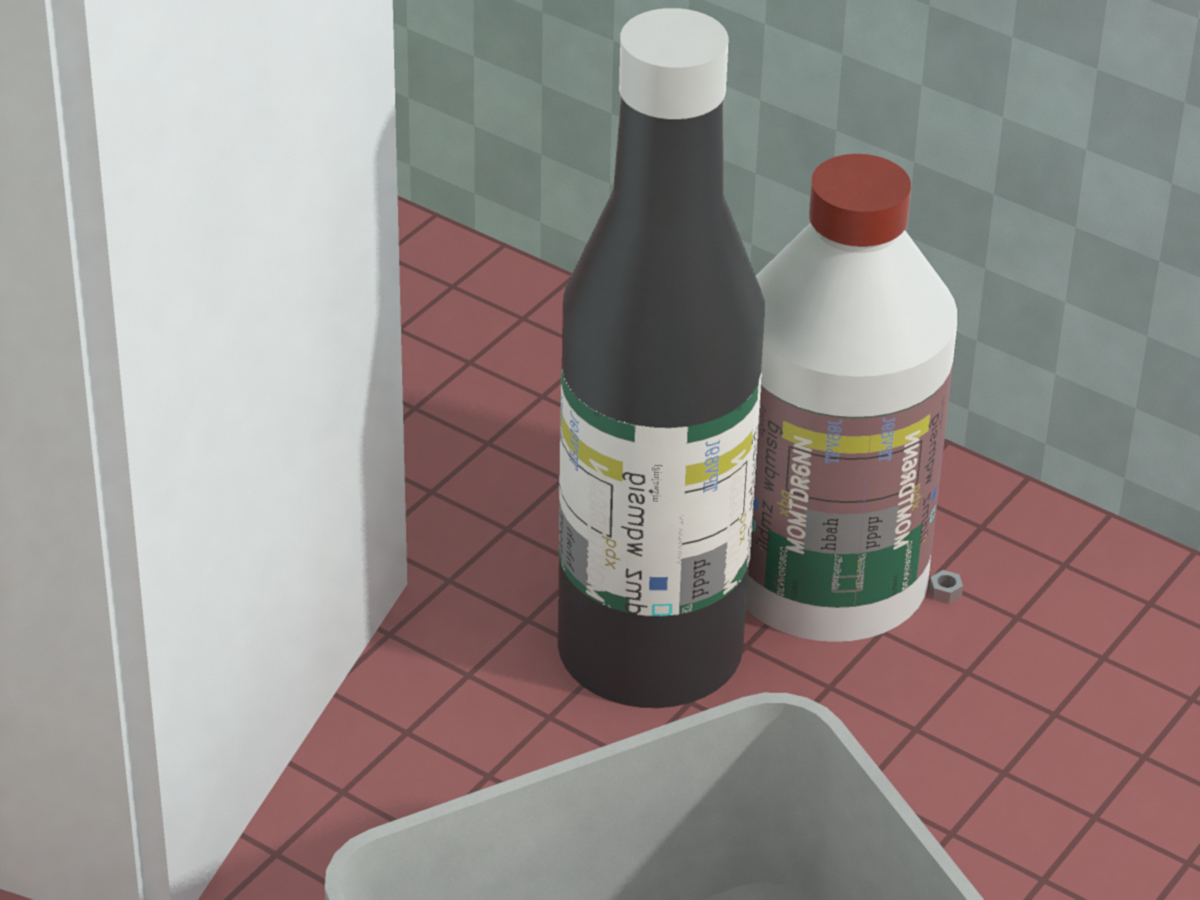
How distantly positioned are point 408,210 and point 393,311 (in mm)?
243

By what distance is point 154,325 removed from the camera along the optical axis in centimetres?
84.0

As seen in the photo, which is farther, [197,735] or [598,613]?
[598,613]

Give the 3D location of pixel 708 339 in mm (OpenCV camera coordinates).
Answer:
(31, -32, 951)

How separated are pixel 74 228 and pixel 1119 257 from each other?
645mm

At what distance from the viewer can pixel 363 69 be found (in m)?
0.93

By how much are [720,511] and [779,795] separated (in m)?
0.09

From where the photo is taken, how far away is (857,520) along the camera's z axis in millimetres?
1032

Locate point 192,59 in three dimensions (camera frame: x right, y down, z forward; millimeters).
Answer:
(-102, -97, 821)

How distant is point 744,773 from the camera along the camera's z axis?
0.95 m

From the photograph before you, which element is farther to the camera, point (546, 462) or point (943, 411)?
point (546, 462)

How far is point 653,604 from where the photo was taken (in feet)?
3.32

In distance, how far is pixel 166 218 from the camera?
831 mm

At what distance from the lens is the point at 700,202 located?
93.4 centimetres

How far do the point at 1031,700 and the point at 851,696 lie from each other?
57 millimetres

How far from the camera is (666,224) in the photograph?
0.94 m

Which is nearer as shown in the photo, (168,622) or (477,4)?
(168,622)

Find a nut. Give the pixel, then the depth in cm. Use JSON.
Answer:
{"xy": [948, 582], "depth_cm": 108.5}
